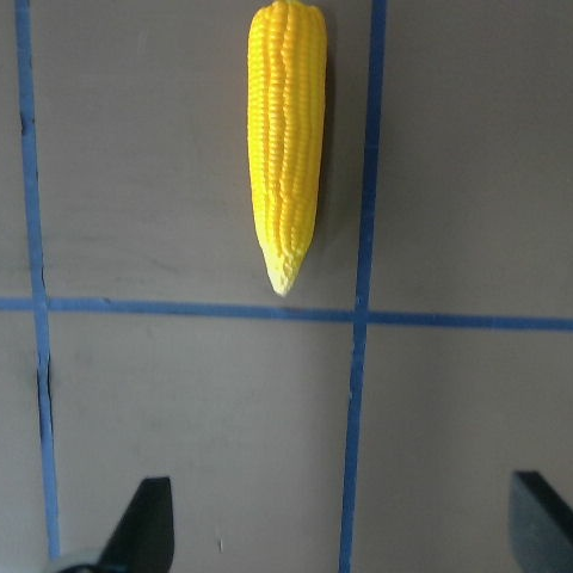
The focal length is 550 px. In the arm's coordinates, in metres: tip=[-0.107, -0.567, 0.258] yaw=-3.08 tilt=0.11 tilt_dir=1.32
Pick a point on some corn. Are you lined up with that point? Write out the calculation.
Corn: at (288, 35)
Going straight down, the gripper lands at: (321, 295)
Offset right in the picture ≈ -0.020 m
Offset up in the picture ≈ 0.168 m
Picture right, in the arm's axes = (cos(yaw), sin(yaw)) = (cos(-3.08), sin(-3.08)) = (-0.998, -0.062)
Picture up, in the arm's axes = (-sin(yaw), cos(yaw)) = (0.062, -0.998)
Move = offset right × picture right + offset up × picture up = -0.020 × (-0.998, -0.062) + 0.168 × (0.062, -0.998) = (0.030, -0.166) m
Goal = tip + move = (-0.107, -0.567) + (0.030, -0.166) = (-0.077, -0.733) m
Length of the move = √(0.030² + (-0.166)²) = 0.169 m
Lined up (within 0.02 m)? 0.169 ≥ 0.02, so no
